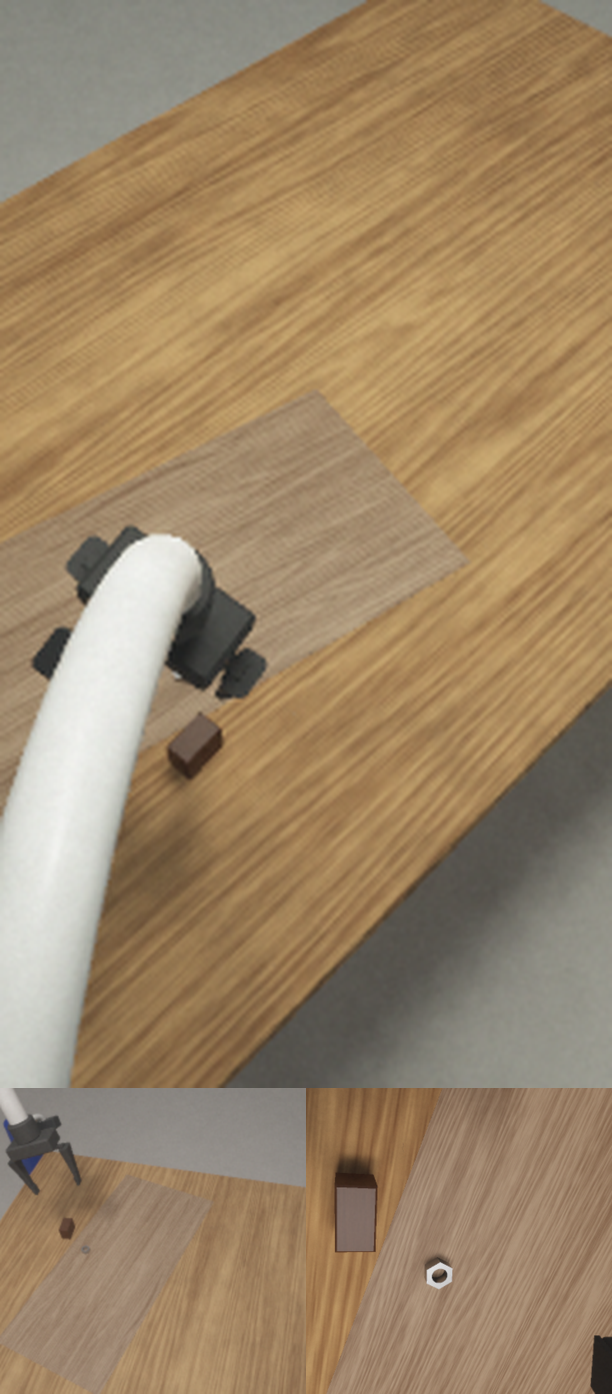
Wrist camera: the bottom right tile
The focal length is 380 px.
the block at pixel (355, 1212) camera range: 0.228 m
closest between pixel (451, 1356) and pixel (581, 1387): Pixel (451, 1356)
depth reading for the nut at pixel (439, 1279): 0.295 m
